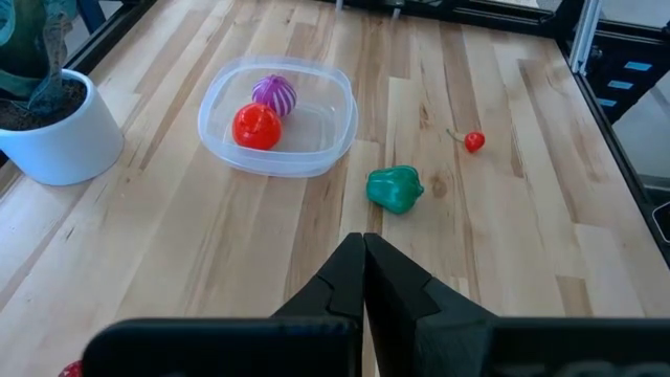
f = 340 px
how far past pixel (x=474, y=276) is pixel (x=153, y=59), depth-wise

5.5 in

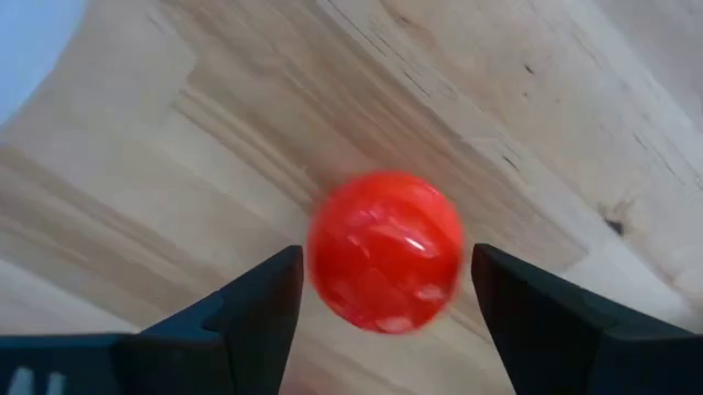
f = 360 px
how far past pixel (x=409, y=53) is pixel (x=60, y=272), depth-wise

1.5 in

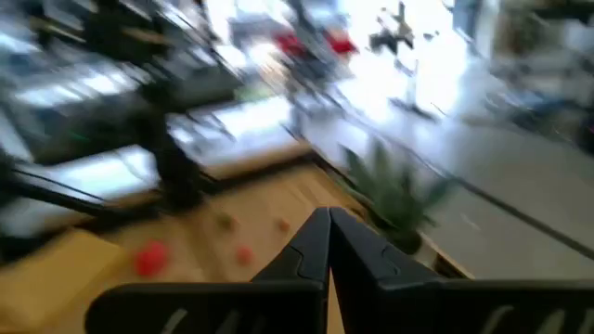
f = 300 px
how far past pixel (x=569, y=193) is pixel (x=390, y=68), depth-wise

69.8 in

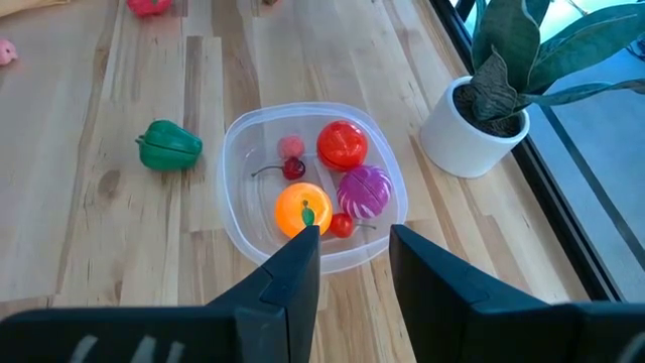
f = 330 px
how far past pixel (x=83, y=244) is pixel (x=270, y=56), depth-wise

6.2 in

